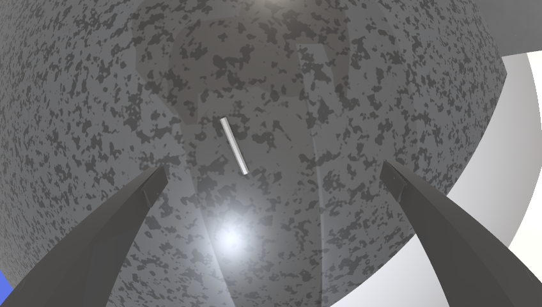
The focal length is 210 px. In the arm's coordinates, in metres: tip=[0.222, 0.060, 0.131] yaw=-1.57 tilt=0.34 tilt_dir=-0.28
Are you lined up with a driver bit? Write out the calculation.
Driver bit: pixel (234, 146)
Going straight down, the gripper lands at: (266, 156)
Offset right in the picture ≈ -0.021 m
Offset up in the picture ≈ 0.009 m
Picture right, in the arm's axes = (cos(yaw), sin(yaw)) = (cos(-1.57), sin(-1.57)) = (0.001, -1.000)
Picture up, in the arm's axes = (-sin(yaw), cos(yaw)) = (1.000, 0.001)
Move = offset right · picture right + offset up · picture up = -0.021 · (0.001, -1.000) + 0.009 · (1.000, 0.001) = (0.009, 0.021) m
Target = tip + move = (0.222, 0.060) + (0.009, 0.021) = (0.231, 0.081) m
Length of the move = √(0.009² + 0.021²) = 0.023 m
Lined up (within 0.02 m)? 0.023 ≥ 0.02, so no
